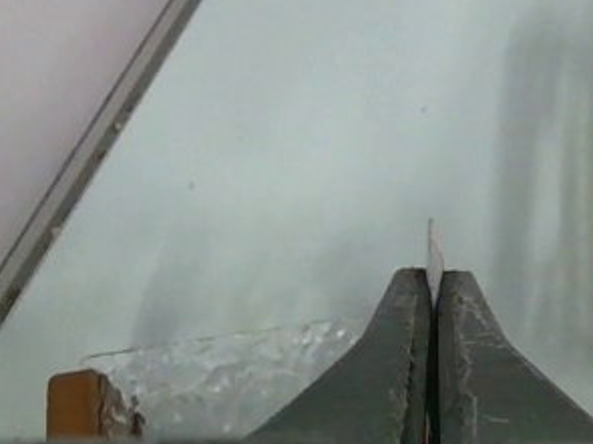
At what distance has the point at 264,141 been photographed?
0.527 metres

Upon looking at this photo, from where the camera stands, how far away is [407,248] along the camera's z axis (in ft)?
1.586

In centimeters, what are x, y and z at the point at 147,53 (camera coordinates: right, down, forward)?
(-9.8, -11.5, 60.6)

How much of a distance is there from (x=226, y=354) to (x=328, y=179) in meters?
0.148

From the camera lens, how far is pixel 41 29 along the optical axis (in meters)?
0.517

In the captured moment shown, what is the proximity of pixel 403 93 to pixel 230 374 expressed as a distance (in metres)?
0.224

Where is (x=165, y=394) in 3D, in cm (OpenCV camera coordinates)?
(-5.5, 7.5, 39.9)

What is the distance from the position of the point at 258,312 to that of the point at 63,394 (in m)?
0.122

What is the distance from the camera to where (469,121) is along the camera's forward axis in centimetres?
51.9

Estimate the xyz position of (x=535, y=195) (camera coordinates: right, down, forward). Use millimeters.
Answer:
(140, -15, 490)

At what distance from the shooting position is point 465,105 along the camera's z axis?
0.525 meters

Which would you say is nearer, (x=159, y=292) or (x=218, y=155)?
(x=159, y=292)

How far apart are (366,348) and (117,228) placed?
1.364 feet

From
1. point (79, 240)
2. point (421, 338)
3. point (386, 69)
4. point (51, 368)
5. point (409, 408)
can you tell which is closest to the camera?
point (409, 408)

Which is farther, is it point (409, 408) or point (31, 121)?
point (31, 121)

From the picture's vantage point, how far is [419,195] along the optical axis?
0.498 metres

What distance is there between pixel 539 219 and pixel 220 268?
181 mm

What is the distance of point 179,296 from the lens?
19.10 inches

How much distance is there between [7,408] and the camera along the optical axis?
0.466 m

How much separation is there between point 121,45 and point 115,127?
0.196ft

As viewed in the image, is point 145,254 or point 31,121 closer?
point 145,254

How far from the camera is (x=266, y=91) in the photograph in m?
0.544

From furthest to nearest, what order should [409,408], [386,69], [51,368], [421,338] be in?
[386,69]
[51,368]
[421,338]
[409,408]
